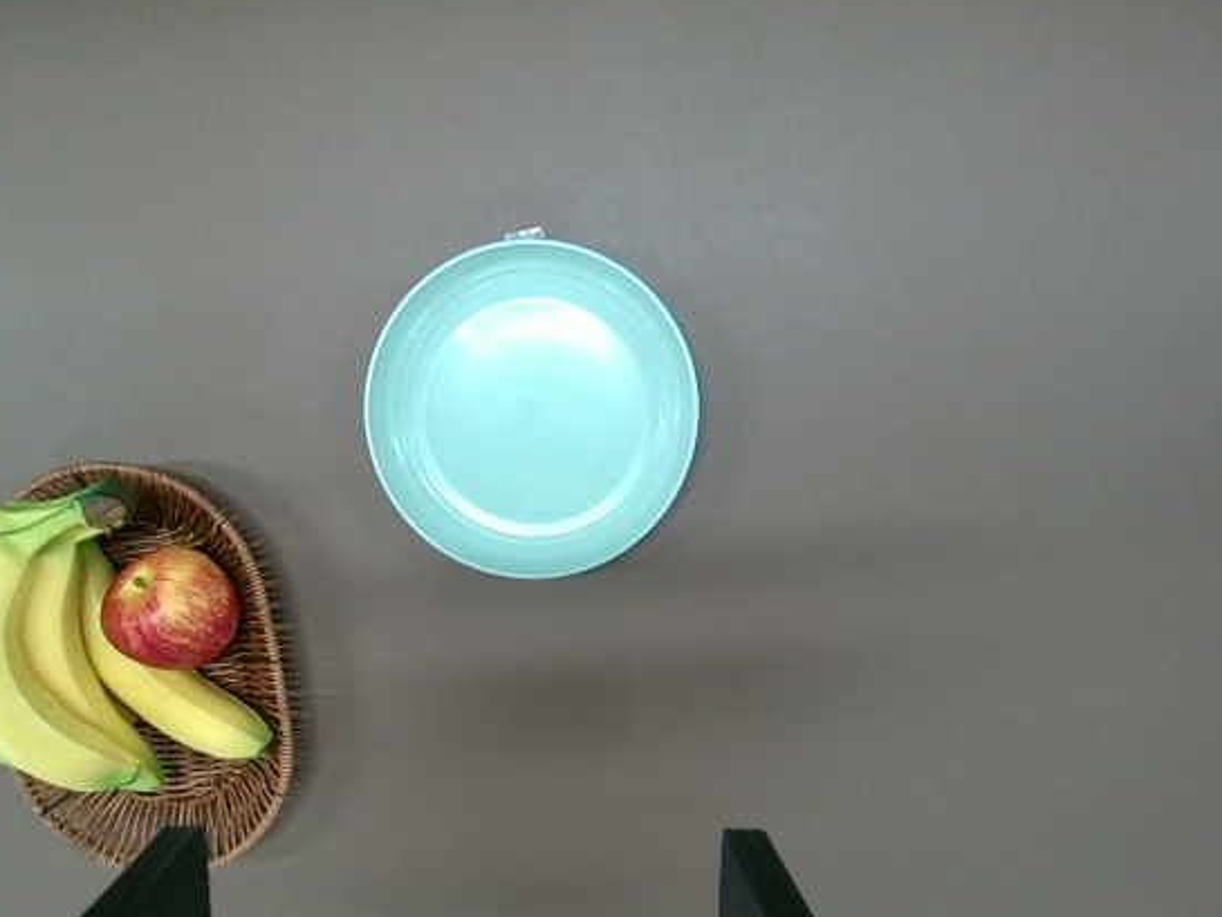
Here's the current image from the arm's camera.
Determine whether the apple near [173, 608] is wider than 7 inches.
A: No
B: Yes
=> A
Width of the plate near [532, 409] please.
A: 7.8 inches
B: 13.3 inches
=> A
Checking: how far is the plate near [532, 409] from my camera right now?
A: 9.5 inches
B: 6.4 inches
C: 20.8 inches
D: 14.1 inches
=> C
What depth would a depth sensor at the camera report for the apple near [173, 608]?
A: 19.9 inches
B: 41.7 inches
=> A
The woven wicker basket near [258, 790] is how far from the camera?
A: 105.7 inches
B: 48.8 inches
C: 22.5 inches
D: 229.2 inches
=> C
